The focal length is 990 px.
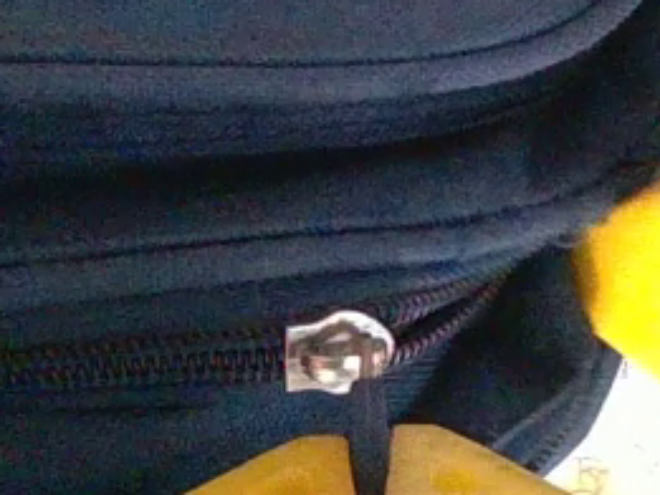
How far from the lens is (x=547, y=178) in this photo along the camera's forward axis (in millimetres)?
133

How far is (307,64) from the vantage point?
4.79 inches

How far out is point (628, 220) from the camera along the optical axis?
133mm

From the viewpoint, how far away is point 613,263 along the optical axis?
0.139 m

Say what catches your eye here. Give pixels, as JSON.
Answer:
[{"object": "silver zip slider", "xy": [342, 349]}]

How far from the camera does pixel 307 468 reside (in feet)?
0.283

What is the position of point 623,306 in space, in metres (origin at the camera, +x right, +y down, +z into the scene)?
(0.041, 0.008, 0.138)

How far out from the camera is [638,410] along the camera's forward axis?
0.795ft

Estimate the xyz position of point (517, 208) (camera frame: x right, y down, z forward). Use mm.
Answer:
(25, -5, 131)

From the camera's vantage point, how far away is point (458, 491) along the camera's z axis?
81 millimetres

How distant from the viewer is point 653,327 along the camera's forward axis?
132mm
